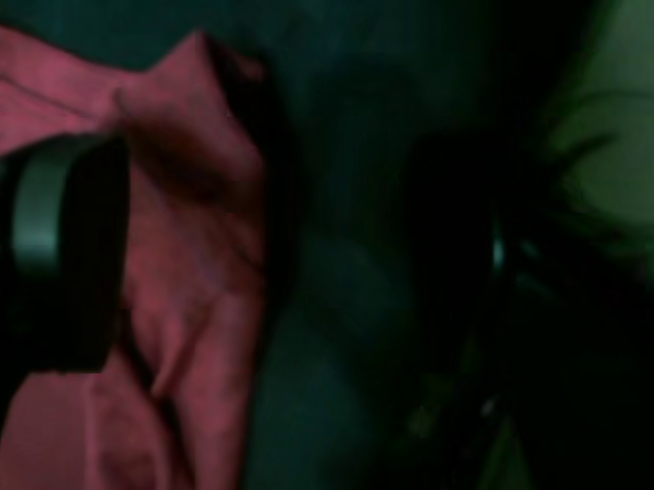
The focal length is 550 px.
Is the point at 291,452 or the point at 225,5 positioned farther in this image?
the point at 291,452

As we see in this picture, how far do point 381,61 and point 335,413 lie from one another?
9.9 cm

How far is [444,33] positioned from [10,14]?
13.8 cm

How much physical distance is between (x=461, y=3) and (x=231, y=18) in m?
0.053

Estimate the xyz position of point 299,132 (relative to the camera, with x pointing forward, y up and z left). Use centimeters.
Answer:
(12.7, 2.6, 0.7)

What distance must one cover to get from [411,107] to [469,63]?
0.014 meters

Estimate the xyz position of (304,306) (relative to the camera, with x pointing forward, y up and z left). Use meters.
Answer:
(0.140, -0.015, 0.006)

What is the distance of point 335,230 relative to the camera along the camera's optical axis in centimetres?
13.5

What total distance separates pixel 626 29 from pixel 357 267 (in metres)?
0.072

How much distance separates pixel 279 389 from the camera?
6.29 inches

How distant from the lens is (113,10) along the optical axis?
0.465 ft

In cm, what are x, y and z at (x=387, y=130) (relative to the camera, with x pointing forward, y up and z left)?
(12.0, 2.5, -1.2)

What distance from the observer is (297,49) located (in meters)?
0.121

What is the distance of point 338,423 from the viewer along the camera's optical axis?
16.4cm

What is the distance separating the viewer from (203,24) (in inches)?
5.10

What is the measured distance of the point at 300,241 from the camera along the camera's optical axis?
0.133 meters

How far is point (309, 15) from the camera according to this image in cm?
11.6

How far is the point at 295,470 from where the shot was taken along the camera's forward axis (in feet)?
0.603
